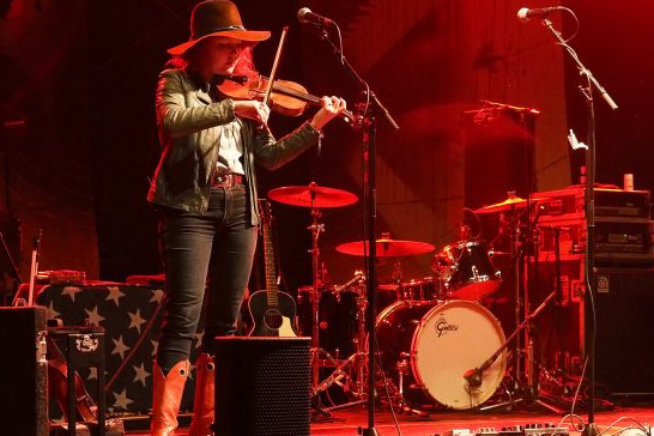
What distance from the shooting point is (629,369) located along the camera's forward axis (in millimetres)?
7554

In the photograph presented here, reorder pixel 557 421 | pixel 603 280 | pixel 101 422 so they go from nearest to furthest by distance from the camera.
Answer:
pixel 101 422 → pixel 557 421 → pixel 603 280

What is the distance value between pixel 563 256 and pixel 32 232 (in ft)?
11.7

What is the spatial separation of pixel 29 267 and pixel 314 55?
2596mm

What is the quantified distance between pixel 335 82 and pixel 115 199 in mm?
1897

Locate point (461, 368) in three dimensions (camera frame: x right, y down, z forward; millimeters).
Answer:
(899, 1003, 7302)

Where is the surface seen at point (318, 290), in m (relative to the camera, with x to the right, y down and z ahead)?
(-0.06, 0.47, 7.09)

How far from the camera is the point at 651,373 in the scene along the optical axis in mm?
7623

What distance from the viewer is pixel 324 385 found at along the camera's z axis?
6886 millimetres

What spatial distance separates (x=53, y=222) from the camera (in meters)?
7.07

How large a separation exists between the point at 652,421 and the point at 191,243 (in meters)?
3.58

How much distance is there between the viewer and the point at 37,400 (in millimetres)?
3563

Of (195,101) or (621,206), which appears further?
(621,206)

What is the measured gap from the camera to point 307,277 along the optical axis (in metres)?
8.01

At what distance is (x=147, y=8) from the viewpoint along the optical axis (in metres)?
7.50

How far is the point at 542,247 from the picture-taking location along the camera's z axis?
7691 mm

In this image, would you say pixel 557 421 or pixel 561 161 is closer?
pixel 557 421

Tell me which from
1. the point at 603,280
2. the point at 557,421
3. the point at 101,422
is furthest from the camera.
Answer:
the point at 603,280

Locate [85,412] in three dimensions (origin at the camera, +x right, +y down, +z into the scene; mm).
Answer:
(-880, 710, 4002)

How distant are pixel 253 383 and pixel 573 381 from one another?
443cm

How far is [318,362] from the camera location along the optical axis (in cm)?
701

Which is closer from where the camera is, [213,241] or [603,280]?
[213,241]

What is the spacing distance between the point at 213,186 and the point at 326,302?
3.49m
